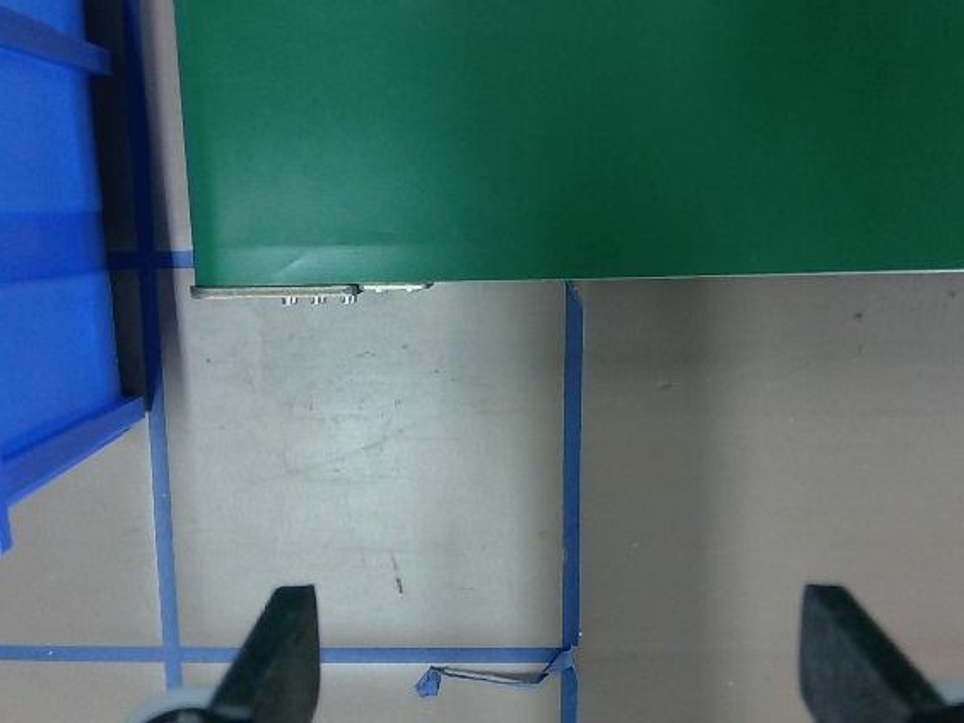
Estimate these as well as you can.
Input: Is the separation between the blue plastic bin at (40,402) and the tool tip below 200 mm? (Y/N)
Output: N
